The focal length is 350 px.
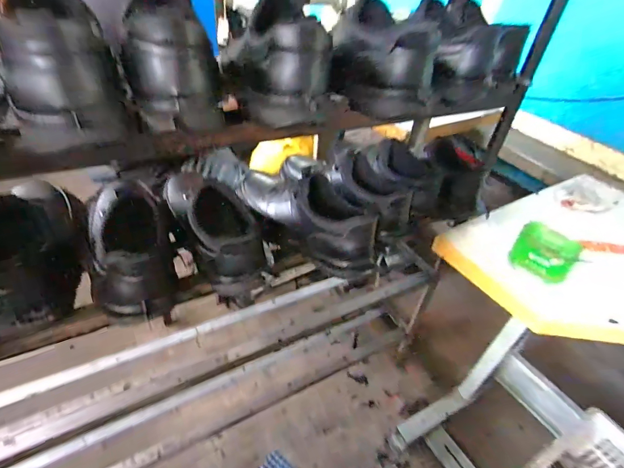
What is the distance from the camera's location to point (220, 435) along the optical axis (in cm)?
105.7

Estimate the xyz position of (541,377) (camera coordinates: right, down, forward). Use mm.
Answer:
(654, 410, 995)

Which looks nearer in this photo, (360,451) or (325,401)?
(360,451)

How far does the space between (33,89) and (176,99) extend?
0.321 ft

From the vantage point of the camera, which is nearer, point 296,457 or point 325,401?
point 296,457

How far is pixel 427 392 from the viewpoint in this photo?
1210mm

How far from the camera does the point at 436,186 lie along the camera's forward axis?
0.71 m

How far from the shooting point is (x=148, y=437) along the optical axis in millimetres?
1015

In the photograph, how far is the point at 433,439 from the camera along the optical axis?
1087mm

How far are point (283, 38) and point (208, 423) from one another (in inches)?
42.85

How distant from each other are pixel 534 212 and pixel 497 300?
1.267ft

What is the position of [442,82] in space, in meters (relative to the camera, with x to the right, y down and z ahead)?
(0.183, -0.211, 0.486)

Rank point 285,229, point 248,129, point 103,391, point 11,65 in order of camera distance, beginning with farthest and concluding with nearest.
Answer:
point 103,391 > point 285,229 > point 248,129 > point 11,65

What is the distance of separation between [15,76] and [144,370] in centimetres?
87.3

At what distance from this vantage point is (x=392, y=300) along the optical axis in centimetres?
111.4

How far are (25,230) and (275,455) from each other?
0.51m

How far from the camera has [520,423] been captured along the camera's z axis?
109.9cm

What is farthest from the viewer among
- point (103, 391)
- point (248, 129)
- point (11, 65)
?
point (103, 391)

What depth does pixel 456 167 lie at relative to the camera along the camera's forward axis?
659mm

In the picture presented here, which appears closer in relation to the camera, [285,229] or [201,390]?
[285,229]

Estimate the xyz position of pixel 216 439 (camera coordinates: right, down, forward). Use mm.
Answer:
(-286, 615, 1050)

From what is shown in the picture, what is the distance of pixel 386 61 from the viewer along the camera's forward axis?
1.276 feet

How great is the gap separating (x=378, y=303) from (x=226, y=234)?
79.4 cm
